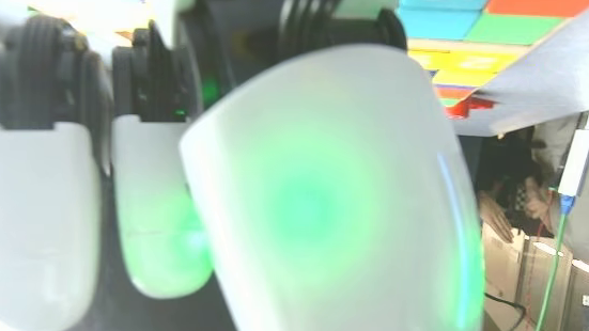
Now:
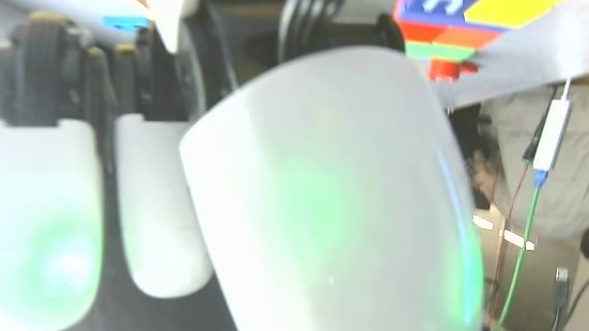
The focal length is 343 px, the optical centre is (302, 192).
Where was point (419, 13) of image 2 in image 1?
hidden
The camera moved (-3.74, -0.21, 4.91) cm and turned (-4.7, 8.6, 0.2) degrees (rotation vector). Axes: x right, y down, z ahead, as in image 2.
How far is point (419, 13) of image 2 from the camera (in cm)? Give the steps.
Match in image 1: hidden, so can't triangulate
Estimated depth ≈ 17.7 cm
